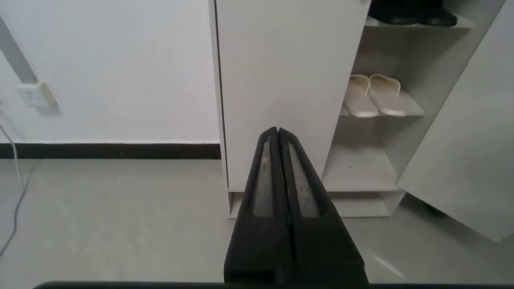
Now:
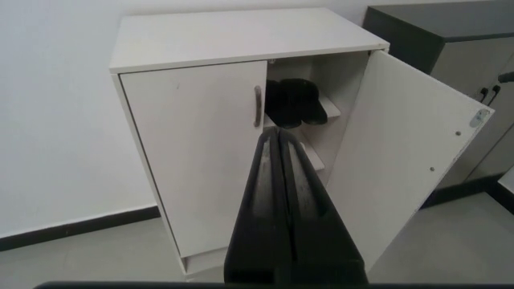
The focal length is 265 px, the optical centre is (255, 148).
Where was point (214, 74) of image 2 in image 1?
out of view
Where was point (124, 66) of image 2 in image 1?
out of view
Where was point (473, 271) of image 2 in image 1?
out of view
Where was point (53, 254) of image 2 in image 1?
[104, 173]
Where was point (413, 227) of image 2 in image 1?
out of view
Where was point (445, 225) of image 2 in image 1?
out of view
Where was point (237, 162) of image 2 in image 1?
[324, 52]
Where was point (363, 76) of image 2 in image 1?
out of view
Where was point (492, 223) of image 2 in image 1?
out of view
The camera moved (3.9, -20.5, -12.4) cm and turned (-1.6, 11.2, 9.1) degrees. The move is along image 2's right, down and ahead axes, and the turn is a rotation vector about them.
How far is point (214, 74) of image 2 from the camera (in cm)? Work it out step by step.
In image 1: out of view, so can't triangulate
Estimated depth ≈ 40.8 cm
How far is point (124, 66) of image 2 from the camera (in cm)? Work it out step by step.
In image 1: out of view, so can't triangulate
Estimated depth ≈ 35.9 cm
